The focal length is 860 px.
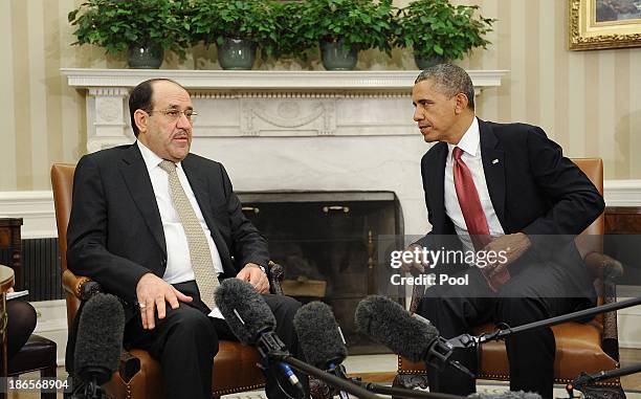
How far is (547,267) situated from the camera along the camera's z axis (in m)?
3.04

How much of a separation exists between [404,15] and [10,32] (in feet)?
7.26

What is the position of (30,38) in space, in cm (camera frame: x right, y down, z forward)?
(-163, -91, 481)

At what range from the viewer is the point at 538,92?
528cm

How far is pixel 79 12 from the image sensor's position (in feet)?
15.7

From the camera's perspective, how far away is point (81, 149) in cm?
491

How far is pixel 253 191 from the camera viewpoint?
4.95 meters

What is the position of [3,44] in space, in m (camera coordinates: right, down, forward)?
(-1.77, -0.87, 4.78)

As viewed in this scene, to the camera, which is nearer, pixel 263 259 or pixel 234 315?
pixel 234 315

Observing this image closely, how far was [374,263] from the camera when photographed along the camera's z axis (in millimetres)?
4949

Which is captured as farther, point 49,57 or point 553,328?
point 49,57

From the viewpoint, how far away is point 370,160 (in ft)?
16.6

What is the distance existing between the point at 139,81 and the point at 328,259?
1472 mm

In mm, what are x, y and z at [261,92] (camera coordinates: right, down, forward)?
(-338, -610, 4891)

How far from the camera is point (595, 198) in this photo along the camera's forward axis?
3033 mm

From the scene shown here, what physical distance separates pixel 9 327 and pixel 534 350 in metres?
1.73

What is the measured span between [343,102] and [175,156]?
2.03 metres

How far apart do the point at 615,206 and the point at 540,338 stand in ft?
6.88

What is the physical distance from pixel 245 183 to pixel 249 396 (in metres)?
1.43

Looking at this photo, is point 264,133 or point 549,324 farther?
point 264,133

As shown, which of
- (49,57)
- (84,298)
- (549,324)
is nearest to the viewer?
(549,324)

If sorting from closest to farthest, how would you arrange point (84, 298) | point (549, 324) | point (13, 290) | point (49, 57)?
point (549, 324)
point (84, 298)
point (13, 290)
point (49, 57)

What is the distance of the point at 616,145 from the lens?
520 centimetres
